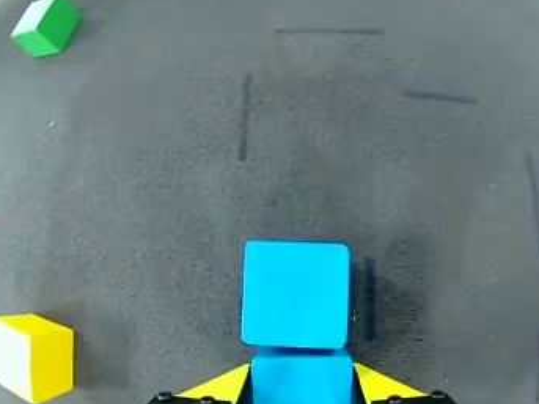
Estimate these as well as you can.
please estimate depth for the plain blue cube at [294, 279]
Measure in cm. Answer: 9.1
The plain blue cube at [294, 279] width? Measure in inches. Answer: 1.1
